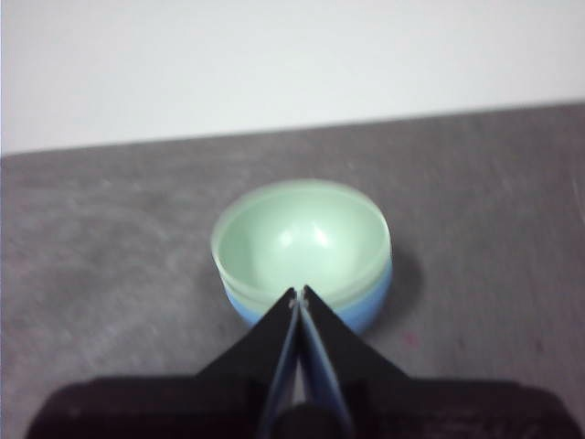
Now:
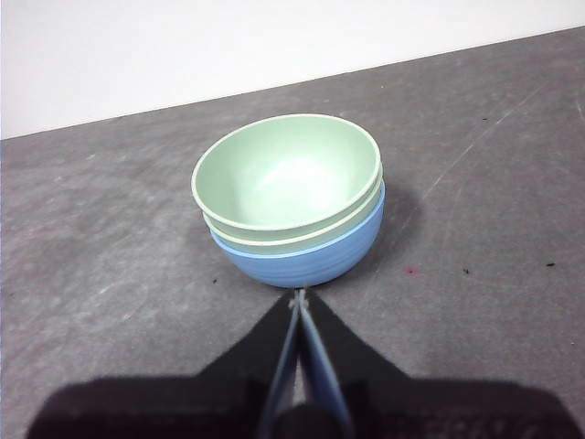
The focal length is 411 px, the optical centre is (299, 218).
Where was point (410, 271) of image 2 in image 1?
[409, 339]
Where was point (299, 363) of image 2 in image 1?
on the gripper
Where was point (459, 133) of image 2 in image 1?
[461, 200]
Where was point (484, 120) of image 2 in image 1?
[486, 189]
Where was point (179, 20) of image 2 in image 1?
[203, 61]
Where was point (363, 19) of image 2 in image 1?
[377, 77]
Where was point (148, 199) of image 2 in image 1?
[161, 237]
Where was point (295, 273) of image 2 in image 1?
hidden
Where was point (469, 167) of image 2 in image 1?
[469, 238]
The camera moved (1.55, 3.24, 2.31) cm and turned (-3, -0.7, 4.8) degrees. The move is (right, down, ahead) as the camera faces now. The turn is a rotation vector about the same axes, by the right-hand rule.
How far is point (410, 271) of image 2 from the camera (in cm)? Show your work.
Same point in image 1: (409, 339)
Lens distortion: small
Corrected for the turn = (409, 339) rotated by (3, 0.7, -4.8) degrees = (422, 307)
Shift in y = 307 − 271 = 36 px
Pixels from centre = 307 − 218 = 89 px
Depth = (focal length × move down − pixels from centre × move ahead) / shift = (411 × 3.24 − 89 × 2.31) / 36 = (1331.64 − 205.59) / 36 = 1126.05 / 36 = 31.3 cm
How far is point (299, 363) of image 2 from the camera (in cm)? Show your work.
Same point in image 1: it moves with the camera, so can't triangulate
Depth by eye ≈ 12.4 cm
